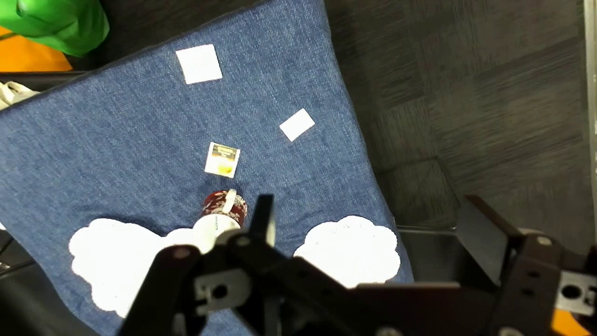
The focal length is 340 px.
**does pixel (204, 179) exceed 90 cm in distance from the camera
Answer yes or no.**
No

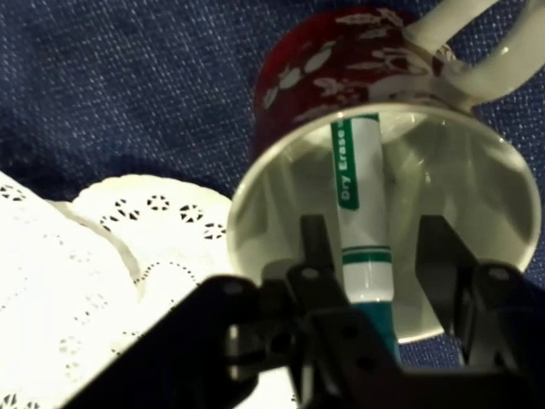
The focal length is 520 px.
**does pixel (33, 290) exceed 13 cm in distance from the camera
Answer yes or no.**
Yes

